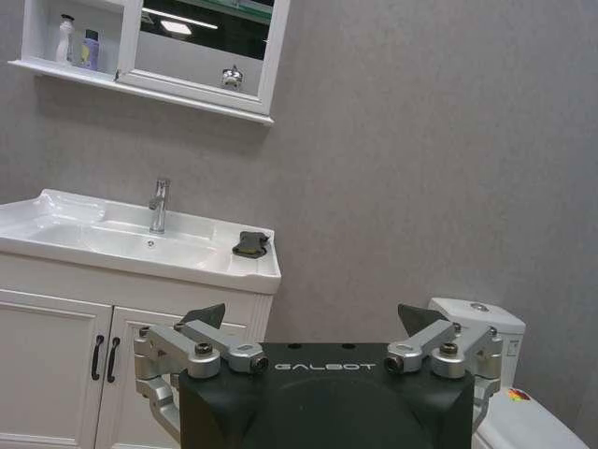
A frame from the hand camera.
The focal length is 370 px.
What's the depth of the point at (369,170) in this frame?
1.34m.
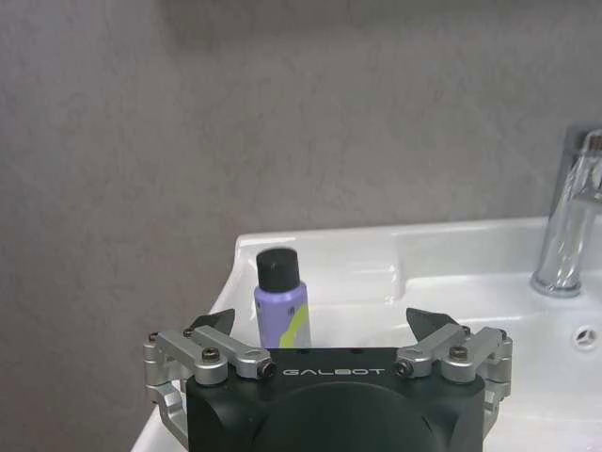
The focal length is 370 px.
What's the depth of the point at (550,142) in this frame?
0.45m.
